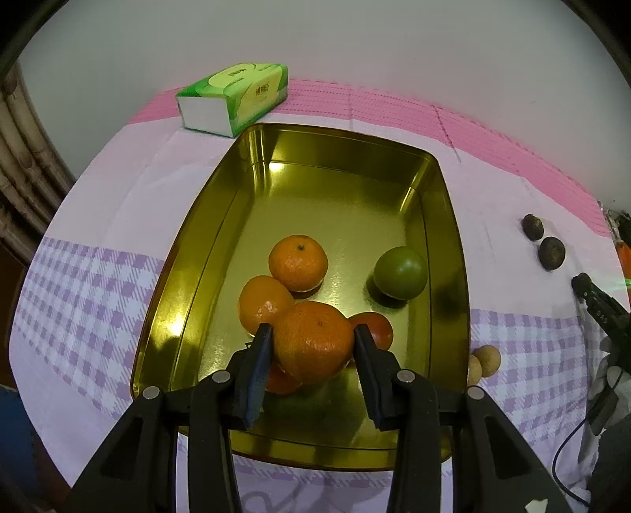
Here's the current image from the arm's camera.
The camera's distance to point (339, 262) comes out to 7 inches.
The actual distance between point (182, 287) and point (339, 262) is close to 4 inches.
Point (491, 211) lies at roughly 9 inches from the camera.
The camera is separated from point (182, 287) by 5 inches.
Point (221, 146) is at a depth of 10 inches.
The estimated depth of point (274, 91) from the camera is 11 inches.
Straight-line distance, point (274, 91) to point (509, 191): 14 inches.
